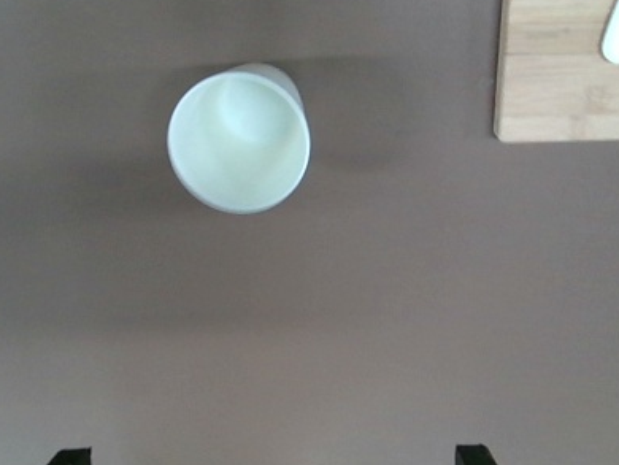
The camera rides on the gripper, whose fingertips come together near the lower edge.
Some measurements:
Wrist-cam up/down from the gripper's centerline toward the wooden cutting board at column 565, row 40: Up
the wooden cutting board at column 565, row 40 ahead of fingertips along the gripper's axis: 21.1 cm
